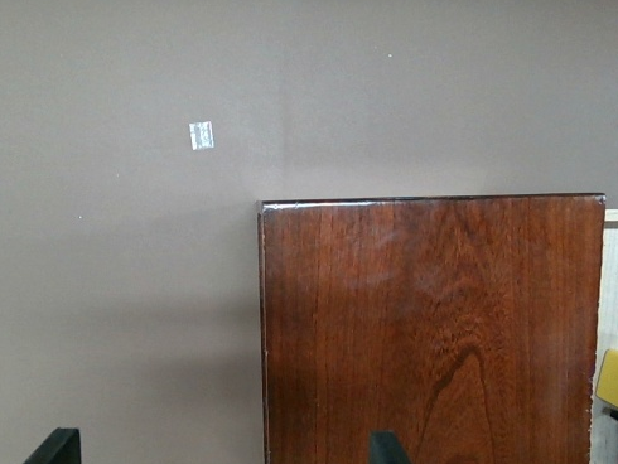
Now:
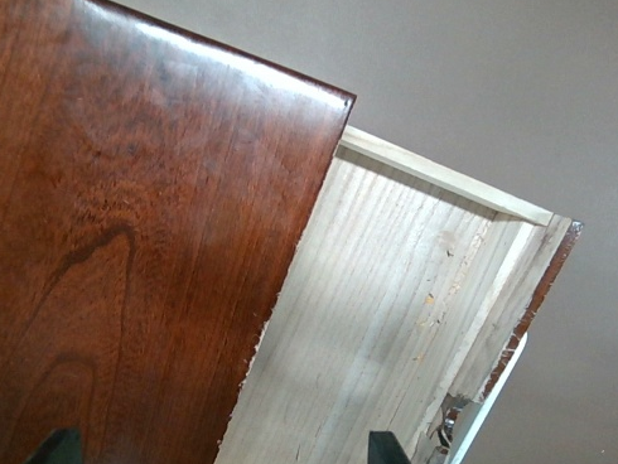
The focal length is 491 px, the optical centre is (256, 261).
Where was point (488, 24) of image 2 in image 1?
[577, 75]
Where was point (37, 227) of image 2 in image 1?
[408, 373]
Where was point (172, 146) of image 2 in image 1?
[489, 278]
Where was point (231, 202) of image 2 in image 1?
[542, 300]
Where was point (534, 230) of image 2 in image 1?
out of view
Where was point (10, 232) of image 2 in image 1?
[389, 385]
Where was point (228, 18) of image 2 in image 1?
[379, 148]
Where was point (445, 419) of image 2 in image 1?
out of view
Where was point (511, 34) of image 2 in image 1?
[597, 76]
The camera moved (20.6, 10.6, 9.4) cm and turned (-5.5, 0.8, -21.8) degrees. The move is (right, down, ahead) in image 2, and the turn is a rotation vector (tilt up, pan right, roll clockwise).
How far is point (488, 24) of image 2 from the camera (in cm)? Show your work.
Same point in image 1: (577, 75)
Lens distortion: small
With the camera's turn undone = (577, 75) rotated by (5.5, -0.8, 21.8) degrees = (632, 159)
Parallax in x = 632 - 488 = 144 px
Pixels from centre = 632 - 256 = 376 px
Depth = (focal length * move right - pixels from centre * move ahead) / parallax = (491 * 20.6 - 376 * 9.4) / 144 = (10114.6 - 3534.4) / 144 = 6580.2 / 144 = 45.7 cm
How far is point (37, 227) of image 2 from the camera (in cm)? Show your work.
Same point in image 1: (408, 373)
Lens distortion: small
With the camera's turn undone = (408, 373) rotated by (5.5, -0.8, 21.8) degrees = (355, 371)
Parallax in x = 355 - 37 = 318 px
Pixels from centre = 355 - 256 = 99 px
Depth = (focal length * move right - pixels from centre * move ahead) / parallax = (491 * 20.6 - 99 * 9.4) / 318 = (10114.6 - 930.6) / 318 = 9184 / 318 = 28.9 cm
